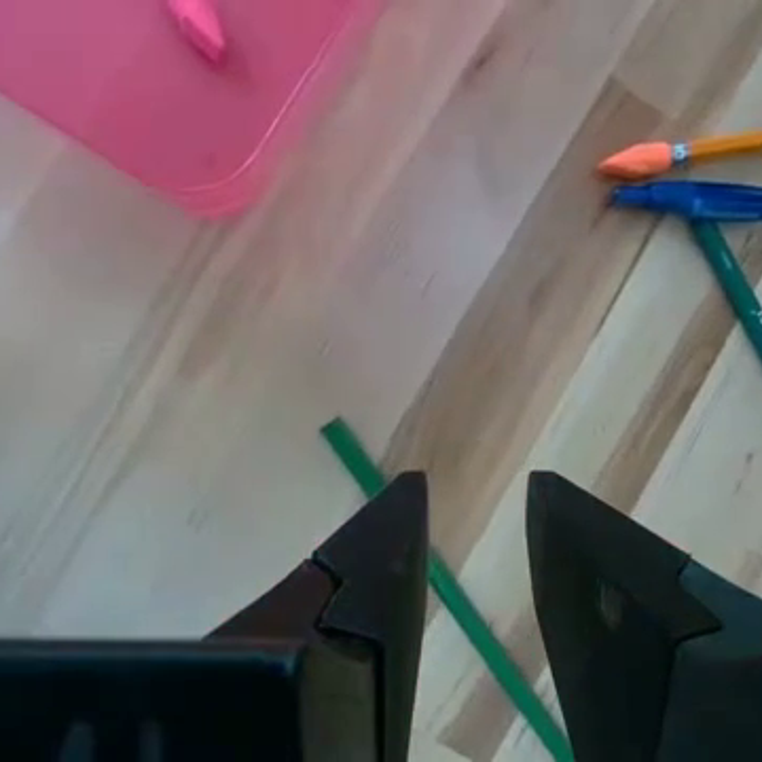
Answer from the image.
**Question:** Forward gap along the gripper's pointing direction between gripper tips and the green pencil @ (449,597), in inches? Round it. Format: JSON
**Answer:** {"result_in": 4}

